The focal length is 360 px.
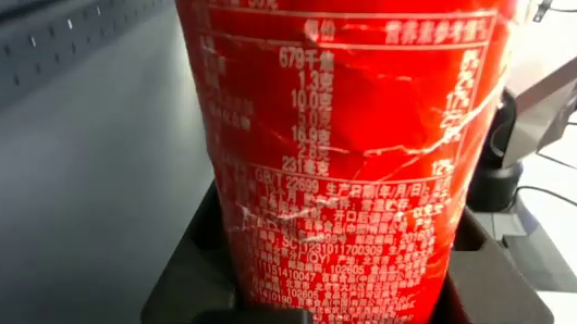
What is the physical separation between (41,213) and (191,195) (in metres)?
0.085

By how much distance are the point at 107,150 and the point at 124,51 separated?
20.0 centimetres

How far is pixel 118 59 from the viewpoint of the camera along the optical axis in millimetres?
400

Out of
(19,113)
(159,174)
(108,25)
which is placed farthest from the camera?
(108,25)

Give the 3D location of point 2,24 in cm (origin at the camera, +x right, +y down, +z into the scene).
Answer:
(-22.2, -10.8, 28.1)

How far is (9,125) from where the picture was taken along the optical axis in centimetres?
27.8

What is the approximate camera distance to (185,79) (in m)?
0.375

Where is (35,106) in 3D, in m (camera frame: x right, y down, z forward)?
(-0.214, -0.047, 0.305)

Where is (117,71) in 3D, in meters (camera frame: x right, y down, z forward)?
(-0.180, -0.095, 0.377)

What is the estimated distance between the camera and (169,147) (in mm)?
275

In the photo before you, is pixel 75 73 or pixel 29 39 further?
pixel 75 73

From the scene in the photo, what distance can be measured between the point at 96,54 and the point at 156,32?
11.5 cm

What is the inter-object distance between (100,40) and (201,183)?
0.835 feet

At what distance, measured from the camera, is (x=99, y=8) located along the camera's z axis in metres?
0.389

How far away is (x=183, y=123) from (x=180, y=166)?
6.1 cm

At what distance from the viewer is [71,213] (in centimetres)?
21.5

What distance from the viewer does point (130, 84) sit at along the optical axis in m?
0.358

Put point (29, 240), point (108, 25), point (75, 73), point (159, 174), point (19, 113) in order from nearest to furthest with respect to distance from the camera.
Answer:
point (29, 240), point (159, 174), point (19, 113), point (75, 73), point (108, 25)

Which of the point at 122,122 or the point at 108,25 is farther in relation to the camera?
the point at 108,25

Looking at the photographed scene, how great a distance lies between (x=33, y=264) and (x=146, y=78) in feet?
0.753

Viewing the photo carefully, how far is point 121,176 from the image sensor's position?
244 mm

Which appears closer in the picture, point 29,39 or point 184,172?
point 184,172

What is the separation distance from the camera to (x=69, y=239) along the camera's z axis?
0.200 metres
